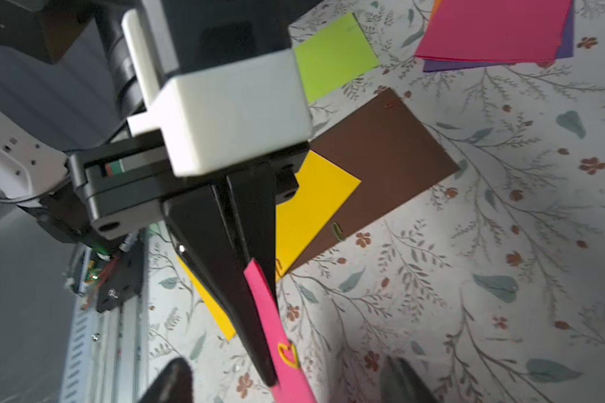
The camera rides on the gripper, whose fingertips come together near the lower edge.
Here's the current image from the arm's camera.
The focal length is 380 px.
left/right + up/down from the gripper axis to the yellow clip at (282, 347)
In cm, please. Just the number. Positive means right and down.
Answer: (-0.4, 3.7)
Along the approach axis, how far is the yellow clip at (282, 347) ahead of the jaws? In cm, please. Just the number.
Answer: 3.9
